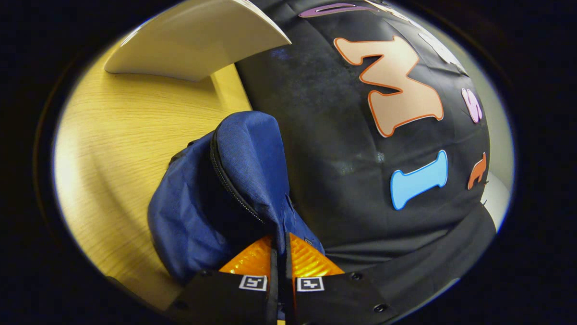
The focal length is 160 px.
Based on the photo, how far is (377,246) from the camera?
474 millimetres

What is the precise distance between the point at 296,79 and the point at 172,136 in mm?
399

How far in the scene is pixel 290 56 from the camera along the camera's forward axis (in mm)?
379

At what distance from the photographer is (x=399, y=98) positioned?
0.34 metres

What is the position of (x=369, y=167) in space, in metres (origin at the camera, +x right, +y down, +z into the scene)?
(0.247, 0.015, 0.420)

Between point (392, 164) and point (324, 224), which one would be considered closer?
point (392, 164)

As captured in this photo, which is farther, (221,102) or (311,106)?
(311,106)

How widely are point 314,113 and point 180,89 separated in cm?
35.1

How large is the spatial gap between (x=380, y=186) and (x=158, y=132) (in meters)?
0.54

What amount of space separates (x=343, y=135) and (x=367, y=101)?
0.14 meters

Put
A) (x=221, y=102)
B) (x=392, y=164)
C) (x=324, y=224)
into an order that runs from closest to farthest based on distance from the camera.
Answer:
(x=221, y=102) < (x=392, y=164) < (x=324, y=224)

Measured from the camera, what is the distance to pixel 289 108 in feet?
1.41

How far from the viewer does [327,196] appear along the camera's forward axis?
472 millimetres

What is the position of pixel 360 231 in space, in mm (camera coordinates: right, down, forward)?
(270, 285, 475)

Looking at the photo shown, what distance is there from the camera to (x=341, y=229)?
49.0 cm

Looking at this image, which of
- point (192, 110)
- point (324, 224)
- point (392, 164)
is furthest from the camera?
point (324, 224)

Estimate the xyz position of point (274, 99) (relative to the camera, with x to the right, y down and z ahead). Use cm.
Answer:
(-4.2, -22.0, 43.5)

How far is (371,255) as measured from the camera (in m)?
0.49

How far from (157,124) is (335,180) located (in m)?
0.46

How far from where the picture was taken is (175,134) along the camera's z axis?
13.8 centimetres

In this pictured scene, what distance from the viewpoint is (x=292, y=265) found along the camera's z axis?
0.08m

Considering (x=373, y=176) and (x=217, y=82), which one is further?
(x=373, y=176)

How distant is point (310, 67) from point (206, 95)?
1.081 feet
